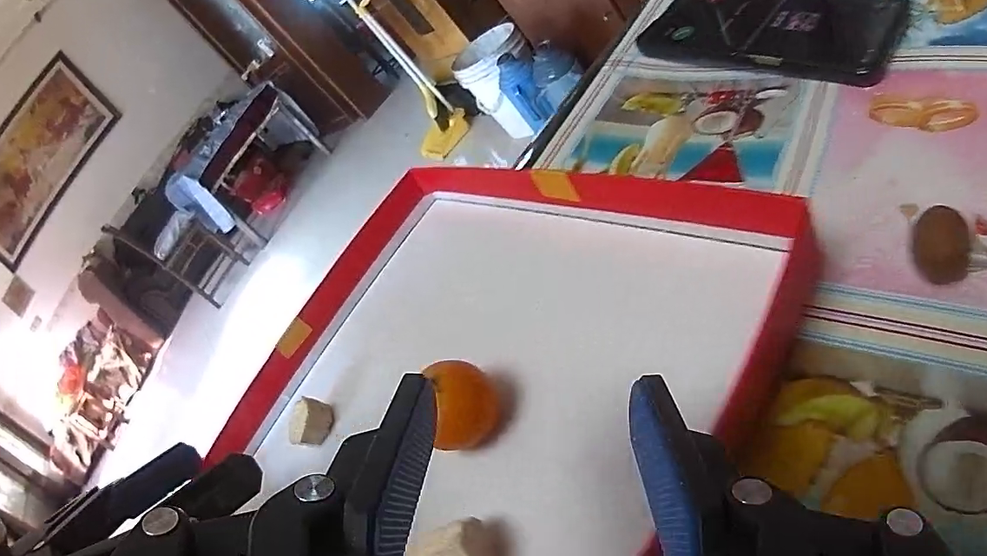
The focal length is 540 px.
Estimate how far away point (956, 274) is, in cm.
13.7
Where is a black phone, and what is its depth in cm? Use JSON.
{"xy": [779, 33], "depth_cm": 25.6}
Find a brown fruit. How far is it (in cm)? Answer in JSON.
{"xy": [941, 244], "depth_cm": 13.4}
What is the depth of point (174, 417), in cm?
257.6
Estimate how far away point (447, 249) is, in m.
0.303
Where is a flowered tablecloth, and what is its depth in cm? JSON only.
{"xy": [965, 157], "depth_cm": 15.8}
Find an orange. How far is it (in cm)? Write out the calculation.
Position in the image: (468, 402)
Endpoints: (456, 361), (470, 448)
Size in the image = √((470 − 456)² + (448 − 361)²) = 88 px
Physical size ≈ 3.3 cm
Depth = focal length × physical size / size in the image = 540 × 3.3 / 88 = 20.2 cm
